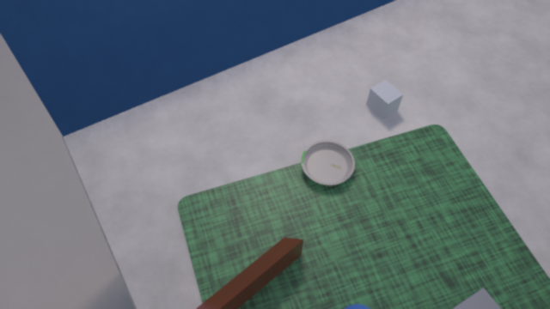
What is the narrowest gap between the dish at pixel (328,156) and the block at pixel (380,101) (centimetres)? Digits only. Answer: 7.8
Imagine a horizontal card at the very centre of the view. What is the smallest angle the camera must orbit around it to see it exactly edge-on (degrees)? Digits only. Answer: 56
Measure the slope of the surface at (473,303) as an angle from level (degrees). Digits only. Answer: 0
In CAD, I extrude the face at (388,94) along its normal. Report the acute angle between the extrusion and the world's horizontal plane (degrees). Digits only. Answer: 90
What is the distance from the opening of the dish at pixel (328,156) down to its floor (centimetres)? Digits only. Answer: 0.9
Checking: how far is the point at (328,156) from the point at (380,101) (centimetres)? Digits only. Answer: 10.4
